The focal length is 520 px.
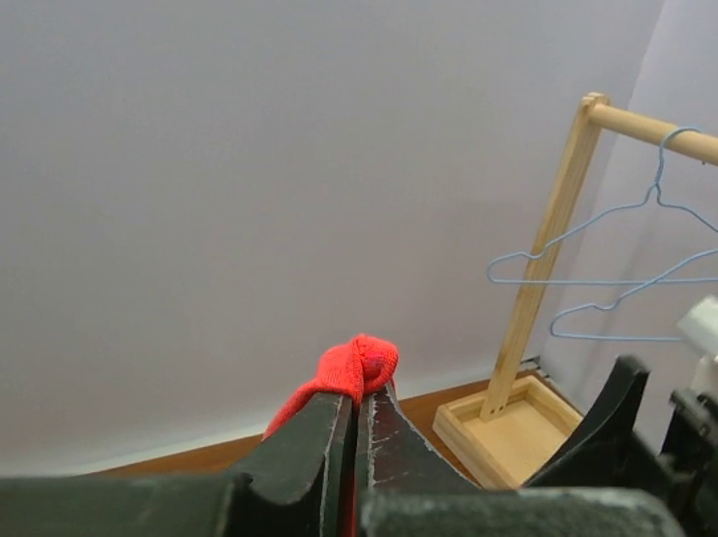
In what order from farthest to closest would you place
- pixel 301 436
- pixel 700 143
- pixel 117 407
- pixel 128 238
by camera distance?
pixel 117 407 → pixel 128 238 → pixel 700 143 → pixel 301 436

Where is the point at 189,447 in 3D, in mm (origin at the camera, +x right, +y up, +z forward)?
(-270, -285, 824)

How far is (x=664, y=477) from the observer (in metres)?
0.282

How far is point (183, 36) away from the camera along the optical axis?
1.938ft

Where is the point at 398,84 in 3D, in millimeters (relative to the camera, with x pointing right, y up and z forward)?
(55, 253, 721)

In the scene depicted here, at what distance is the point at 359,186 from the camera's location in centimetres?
77.0

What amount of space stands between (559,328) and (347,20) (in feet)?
2.591

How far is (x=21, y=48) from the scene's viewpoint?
540 millimetres

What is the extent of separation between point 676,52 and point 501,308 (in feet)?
1.762

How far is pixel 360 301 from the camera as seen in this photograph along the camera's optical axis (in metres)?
0.873

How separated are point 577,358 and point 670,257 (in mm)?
306

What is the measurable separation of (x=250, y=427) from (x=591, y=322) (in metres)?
0.702

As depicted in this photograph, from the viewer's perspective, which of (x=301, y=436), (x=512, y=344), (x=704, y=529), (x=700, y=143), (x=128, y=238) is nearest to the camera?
(x=301, y=436)

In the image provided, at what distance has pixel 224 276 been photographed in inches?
29.42

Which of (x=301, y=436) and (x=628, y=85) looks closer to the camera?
(x=301, y=436)

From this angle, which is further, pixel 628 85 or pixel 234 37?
pixel 628 85

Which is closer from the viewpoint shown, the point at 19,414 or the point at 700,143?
the point at 700,143

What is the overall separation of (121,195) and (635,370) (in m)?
0.586

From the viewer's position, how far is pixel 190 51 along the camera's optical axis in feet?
1.968

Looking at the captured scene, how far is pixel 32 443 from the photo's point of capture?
2.433 ft

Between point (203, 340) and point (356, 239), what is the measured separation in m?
0.275

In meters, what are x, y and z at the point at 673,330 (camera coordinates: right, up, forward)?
(0.556, -0.110, 0.873)

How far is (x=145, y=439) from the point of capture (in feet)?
2.682
